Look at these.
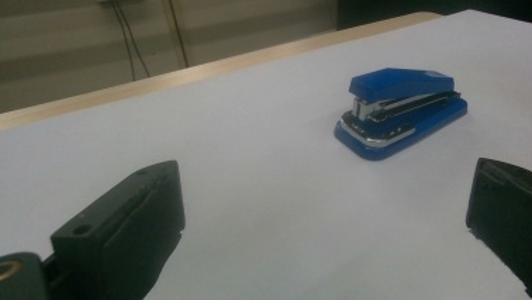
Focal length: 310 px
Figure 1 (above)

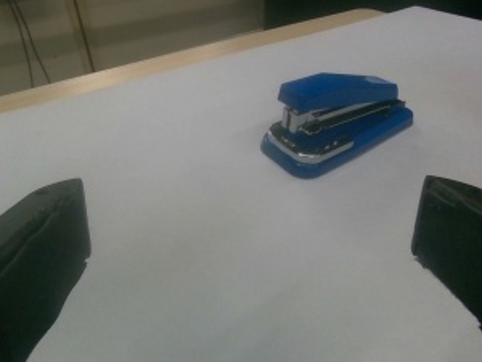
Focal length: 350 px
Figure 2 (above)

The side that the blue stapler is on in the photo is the right.
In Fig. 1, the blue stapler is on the right.
